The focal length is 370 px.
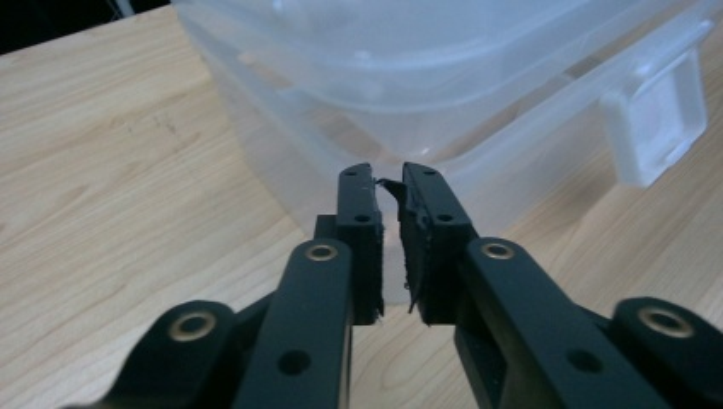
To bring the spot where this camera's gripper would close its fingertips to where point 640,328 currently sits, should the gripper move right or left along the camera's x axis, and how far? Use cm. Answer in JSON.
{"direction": "right", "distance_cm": 3.4}

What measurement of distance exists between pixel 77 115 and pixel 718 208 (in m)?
0.471

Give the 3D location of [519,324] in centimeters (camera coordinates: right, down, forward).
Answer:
(2.5, 1.9, 5.8)

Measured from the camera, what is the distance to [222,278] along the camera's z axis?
0.684 feet

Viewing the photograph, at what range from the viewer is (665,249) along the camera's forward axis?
8.44 inches

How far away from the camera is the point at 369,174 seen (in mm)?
115

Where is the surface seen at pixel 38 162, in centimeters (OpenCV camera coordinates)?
(-23.7, -3.1, 26.9)

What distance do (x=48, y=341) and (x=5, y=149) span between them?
0.182m

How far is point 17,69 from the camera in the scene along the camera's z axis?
34.9 centimetres

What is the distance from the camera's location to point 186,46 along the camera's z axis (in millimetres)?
367

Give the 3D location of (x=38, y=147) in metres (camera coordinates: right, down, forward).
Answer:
(-0.246, -0.044, 0.280)

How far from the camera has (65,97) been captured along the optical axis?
0.319 meters

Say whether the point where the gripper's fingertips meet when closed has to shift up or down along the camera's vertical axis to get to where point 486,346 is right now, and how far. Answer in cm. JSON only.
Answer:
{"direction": "down", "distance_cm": 2.8}

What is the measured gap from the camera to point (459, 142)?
278 millimetres

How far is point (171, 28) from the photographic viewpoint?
1.288 feet

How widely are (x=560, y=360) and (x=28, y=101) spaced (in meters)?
0.427

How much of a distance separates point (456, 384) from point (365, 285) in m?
0.116

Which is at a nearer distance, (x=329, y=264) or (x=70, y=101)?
(x=329, y=264)

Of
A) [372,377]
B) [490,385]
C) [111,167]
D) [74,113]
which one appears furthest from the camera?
[74,113]

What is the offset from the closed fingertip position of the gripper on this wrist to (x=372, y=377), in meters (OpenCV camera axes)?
(-0.005, 0.080, 0.064)

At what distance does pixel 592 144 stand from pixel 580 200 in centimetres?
5.0

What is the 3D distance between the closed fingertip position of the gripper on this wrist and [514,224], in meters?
0.145

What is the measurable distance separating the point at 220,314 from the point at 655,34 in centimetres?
21.1

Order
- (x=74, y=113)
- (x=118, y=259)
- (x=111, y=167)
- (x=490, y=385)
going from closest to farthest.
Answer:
(x=490, y=385), (x=118, y=259), (x=111, y=167), (x=74, y=113)

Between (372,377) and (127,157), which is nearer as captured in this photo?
(372,377)

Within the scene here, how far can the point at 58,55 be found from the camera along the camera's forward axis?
36.4 centimetres

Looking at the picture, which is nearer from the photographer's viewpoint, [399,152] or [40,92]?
[399,152]
